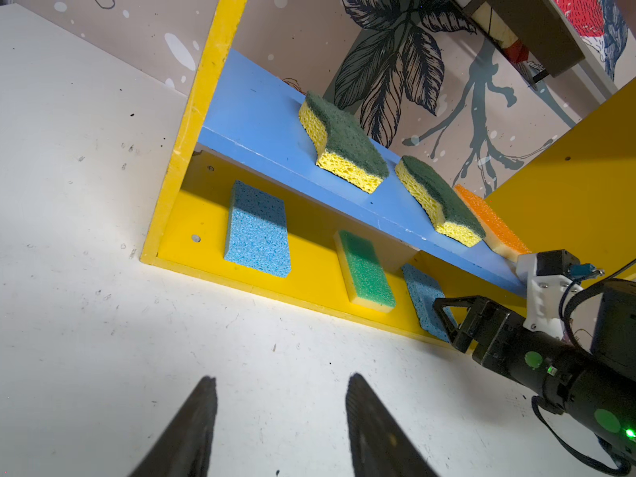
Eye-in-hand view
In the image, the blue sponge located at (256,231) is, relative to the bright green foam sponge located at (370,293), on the left.
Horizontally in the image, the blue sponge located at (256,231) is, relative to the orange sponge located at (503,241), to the left.
